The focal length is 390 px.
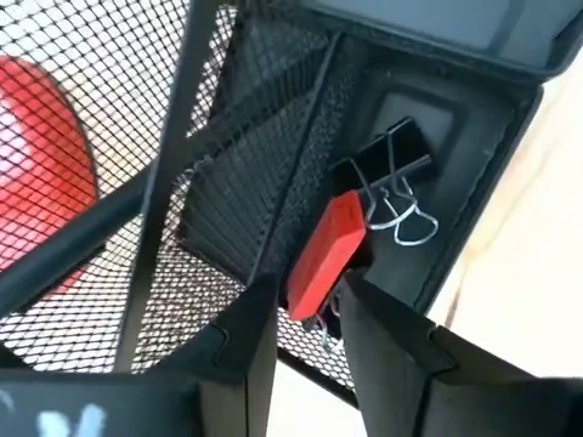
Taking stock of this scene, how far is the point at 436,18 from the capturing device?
0.434ft

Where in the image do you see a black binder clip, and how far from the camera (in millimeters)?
[391,158], 144 millimeters

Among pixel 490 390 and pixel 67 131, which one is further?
pixel 67 131

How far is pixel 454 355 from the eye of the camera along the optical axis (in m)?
0.06

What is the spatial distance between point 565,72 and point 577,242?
0.05 metres

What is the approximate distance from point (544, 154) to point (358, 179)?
58 mm

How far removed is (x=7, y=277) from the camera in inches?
3.65

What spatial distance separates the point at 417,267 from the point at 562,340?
0.166ft

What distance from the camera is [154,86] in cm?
17.9

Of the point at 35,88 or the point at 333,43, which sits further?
the point at 35,88

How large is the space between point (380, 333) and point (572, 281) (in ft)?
0.31

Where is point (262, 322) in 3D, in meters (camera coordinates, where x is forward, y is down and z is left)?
(0.074, 0.020, 0.006)

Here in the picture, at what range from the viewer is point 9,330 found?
0.325ft

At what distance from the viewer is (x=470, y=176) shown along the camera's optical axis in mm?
138

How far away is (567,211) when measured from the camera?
0.13 m

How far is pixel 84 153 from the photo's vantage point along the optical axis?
19.5cm

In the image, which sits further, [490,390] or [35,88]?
[35,88]

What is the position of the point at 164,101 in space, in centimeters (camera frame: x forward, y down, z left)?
(17.8, -5.4, 5.9)
